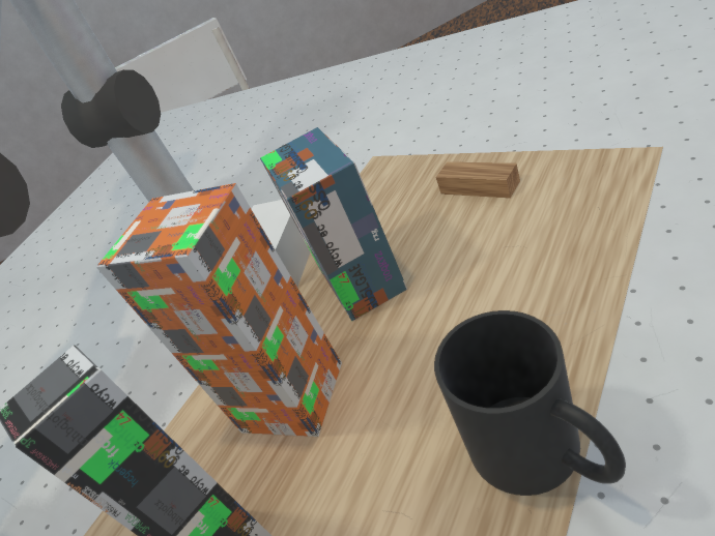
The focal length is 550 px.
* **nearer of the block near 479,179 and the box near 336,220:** box
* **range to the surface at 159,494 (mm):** 307
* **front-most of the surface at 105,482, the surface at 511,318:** surface at 105,482
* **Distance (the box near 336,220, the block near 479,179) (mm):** 196
